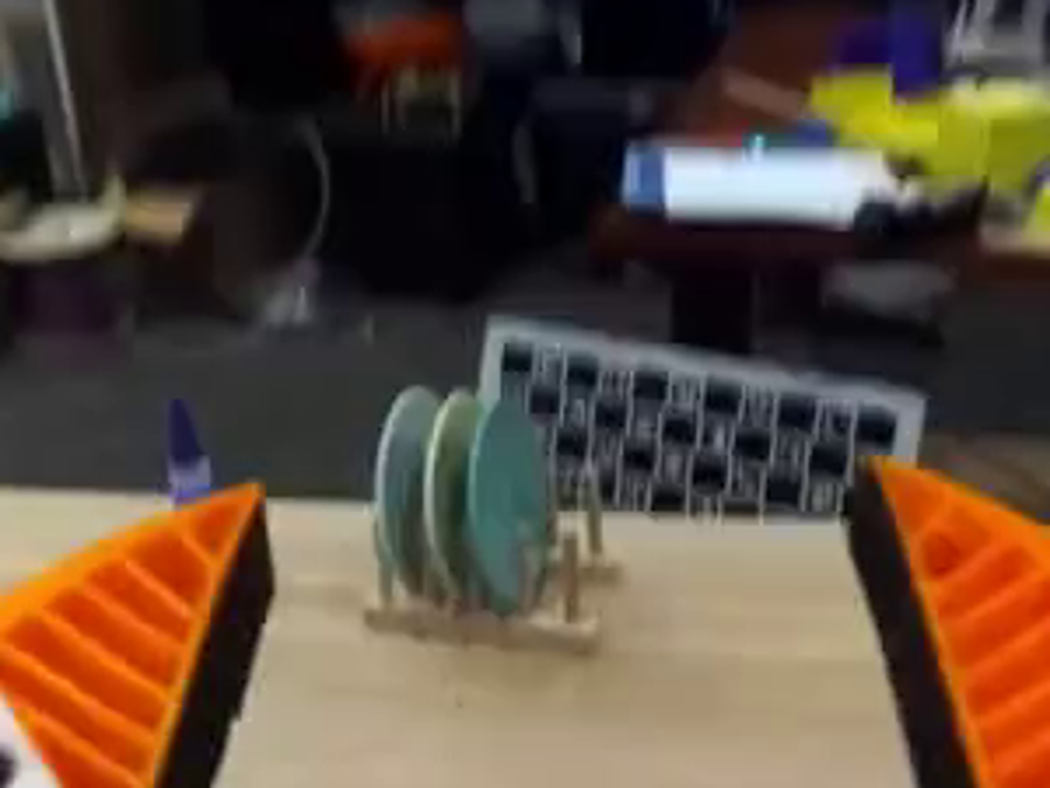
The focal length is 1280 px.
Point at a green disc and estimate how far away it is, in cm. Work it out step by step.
Position in the image: (397, 478)
Opposite edges: (396, 575), (411, 390)
Size in the image = √((411 − 396)² + (575 − 390)²) = 186 px
Real size ≈ 9.8 cm
Depth = focal length × real size ÷ size in the image = 1280 × 9.8 ÷ 186 = 67.4 cm
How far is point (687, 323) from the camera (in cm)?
172.9
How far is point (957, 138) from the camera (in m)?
1.592
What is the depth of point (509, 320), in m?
3.302
